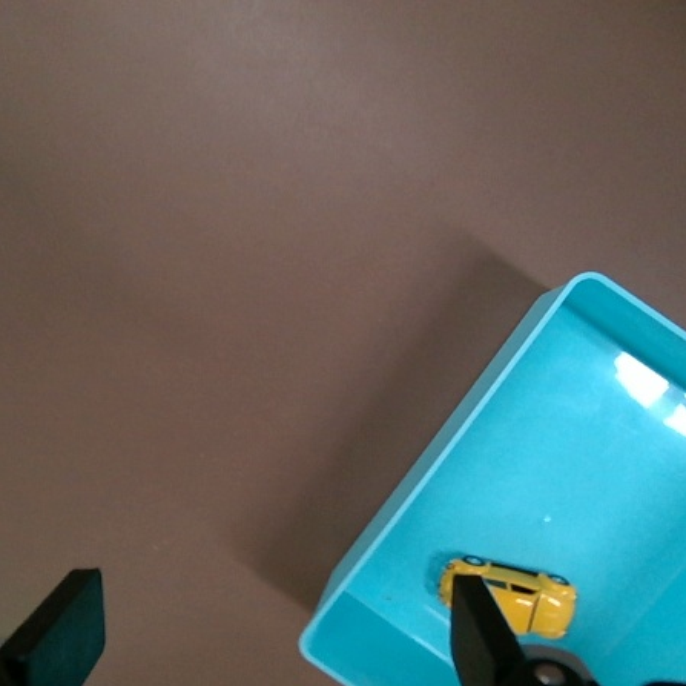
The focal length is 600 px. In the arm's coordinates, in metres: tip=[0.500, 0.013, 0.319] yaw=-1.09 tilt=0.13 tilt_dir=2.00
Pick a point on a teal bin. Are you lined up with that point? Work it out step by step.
Teal bin: pixel (613, 459)
Going straight down, the gripper lands at: (355, 400)
Error right in the picture ≈ 0.202 m
Error up in the picture ≈ -0.047 m
Picture right, in the arm's axes = (cos(yaw), sin(yaw)) = (cos(-1.09), sin(-1.09)) = (0.462, -0.887)
Picture up, in the arm's axes = (-sin(yaw), cos(yaw)) = (0.887, 0.462)
Move = error right × picture right + error up × picture up = 0.202 × (0.462, -0.887) + (-0.047) × (0.887, 0.462) = (0.052, -0.201) m
Target = tip + move = (0.500, 0.013) + (0.052, -0.201) = (0.552, -0.188) m
Length of the move = √(0.052² + (-0.201)²) = 0.208 m
Lined up (within 0.02 m)? 0.208 ≥ 0.02, so no
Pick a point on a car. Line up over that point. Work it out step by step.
Car: pixel (537, 602)
Going straight down, the gripper lands at: (355, 400)
Error right in the picture ≈ 0.142 m
Error up in the picture ≈ -0.154 m
Picture right, in the arm's axes = (cos(yaw), sin(yaw)) = (cos(-1.09), sin(-1.09)) = (0.462, -0.887)
Picture up, in the arm's axes = (-sin(yaw), cos(yaw)) = (0.887, 0.462)
Move = error right × picture right + error up × picture up = 0.142 × (0.462, -0.887) + (-0.154) × (0.887, 0.462) = (-0.071, -0.197) m
Target = tip + move = (0.500, 0.013) + (-0.071, -0.197) = (0.429, -0.184) m
Length of the move = √((-0.071)² + (-0.197)²) = 0.209 m
Lined up to begin with (within 0.02 m)? 0.209 ≥ 0.02, so no
